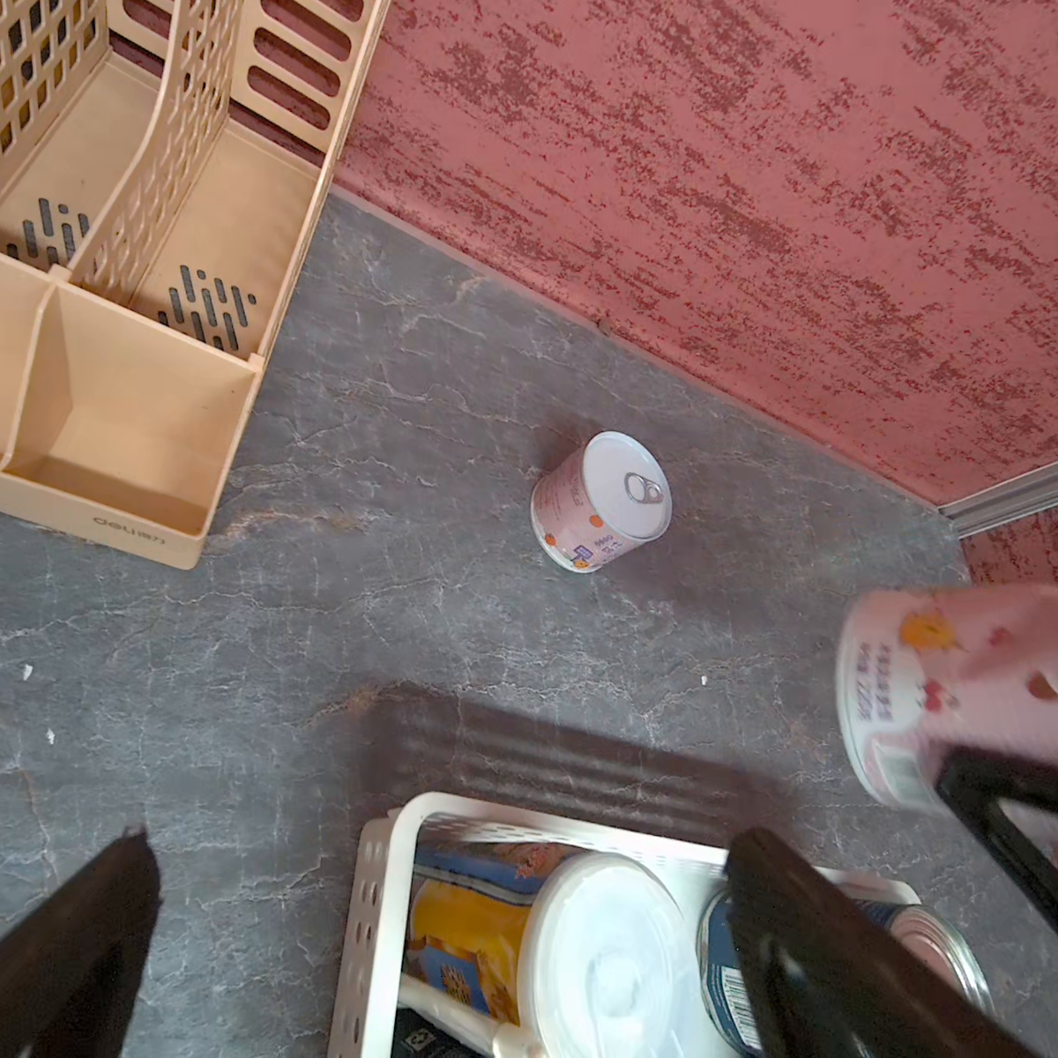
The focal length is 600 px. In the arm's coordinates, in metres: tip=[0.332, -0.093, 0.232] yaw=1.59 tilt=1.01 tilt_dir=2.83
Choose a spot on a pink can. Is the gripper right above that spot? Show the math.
Pink can: at (993, 686)
Where the gripper would land: (224, 846)
Gap right in the picture: about 0.173 m
Gap up in the picture: about 0.039 m
Picture right, in the arm's axes = (cos(yaw), sin(yaw)) = (cos(1.59), sin(1.59)) = (-0.019, 1.000)
Picture up, in the arm's axes = (-sin(yaw), cos(yaw)) = (-1.000, -0.019)
Move = gap right * picture right + gap up * picture up = 0.173 * (-0.019, 1.000) + 0.039 * (-1.000, -0.019) = (-0.042, 0.172) m
Goal = tip + move = (0.332, -0.093) + (-0.042, 0.172) = (0.290, 0.079) m
Distance to move = sqrt((-0.042)^2 + 0.172^2) = 0.177 m
Lined up (within 0.02 m)? 0.177 >= 0.02, so no
